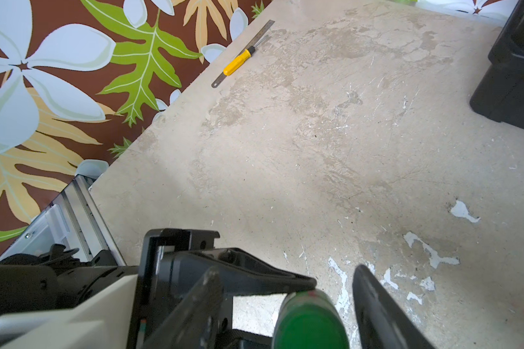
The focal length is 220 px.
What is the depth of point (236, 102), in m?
0.463
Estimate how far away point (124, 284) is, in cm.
11.9
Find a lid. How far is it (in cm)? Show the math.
Location: (312, 320)
Edges: (277, 319), (340, 319)
Span in pixels = 340 − 277 = 63 px
Physical span ≈ 2.8 cm
Distance = focal length × physical span ÷ span in pixels = 220 × 2.8 ÷ 63 = 9.8 cm
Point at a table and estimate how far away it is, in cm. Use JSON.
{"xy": [346, 128], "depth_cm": 37.4}
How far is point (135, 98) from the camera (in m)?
0.495
